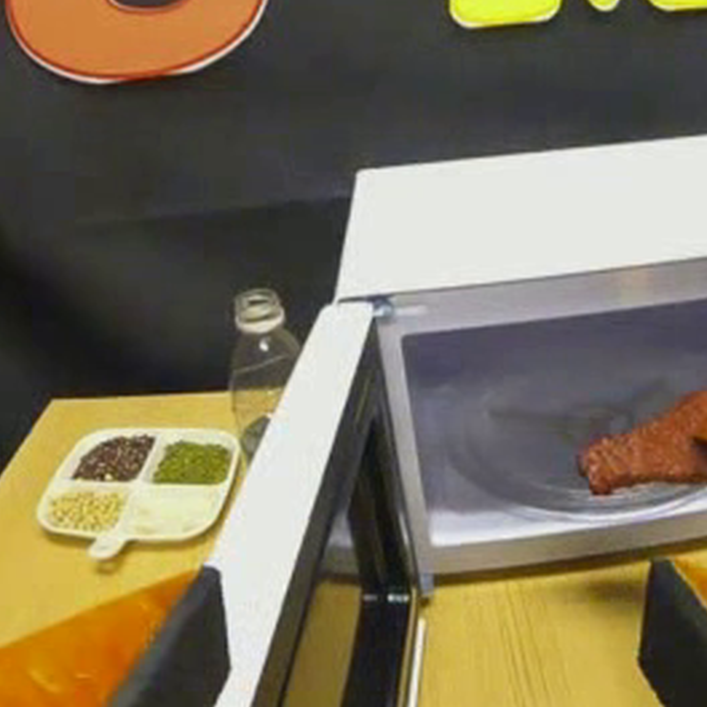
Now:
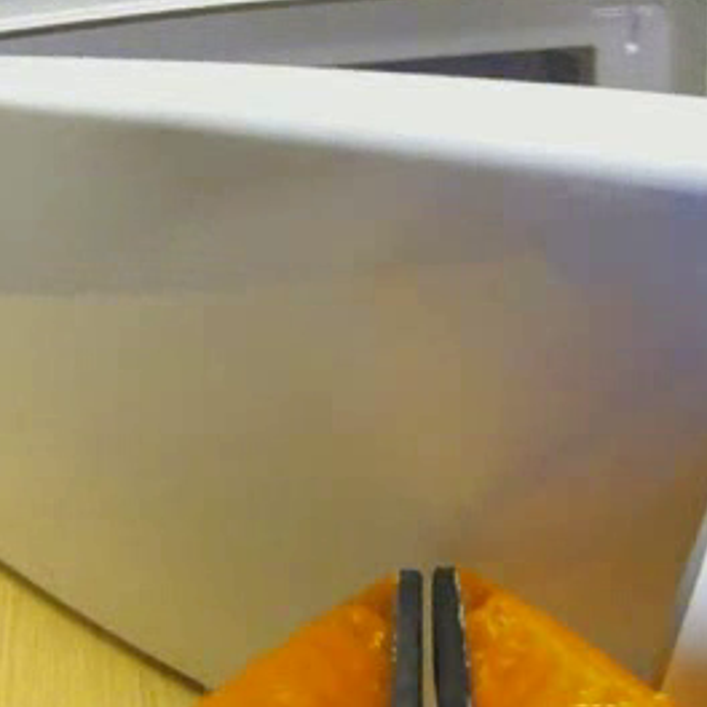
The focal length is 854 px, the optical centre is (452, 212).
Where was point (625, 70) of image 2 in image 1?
out of view
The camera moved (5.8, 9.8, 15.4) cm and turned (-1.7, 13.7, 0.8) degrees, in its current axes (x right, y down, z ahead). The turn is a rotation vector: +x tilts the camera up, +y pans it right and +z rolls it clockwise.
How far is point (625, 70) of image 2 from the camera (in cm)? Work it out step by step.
Match in image 1: out of view, so can't triangulate
Depth by eye ≈ 32.2 cm
